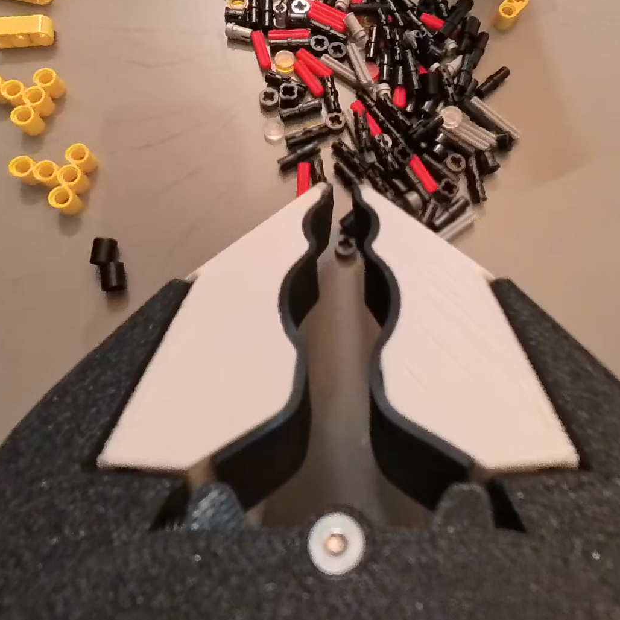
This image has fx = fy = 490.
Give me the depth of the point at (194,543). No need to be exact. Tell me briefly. Depth: 0.06 meters.
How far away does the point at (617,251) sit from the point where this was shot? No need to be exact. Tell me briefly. Approximately 0.17 meters.
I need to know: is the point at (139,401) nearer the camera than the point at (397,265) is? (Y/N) Y
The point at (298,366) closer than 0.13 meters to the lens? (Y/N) Y
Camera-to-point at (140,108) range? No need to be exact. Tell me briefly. About 0.18 meters from the camera.
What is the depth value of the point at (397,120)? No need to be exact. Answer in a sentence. I'd say 0.17 meters.
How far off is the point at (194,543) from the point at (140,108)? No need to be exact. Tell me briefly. approx 0.16 meters
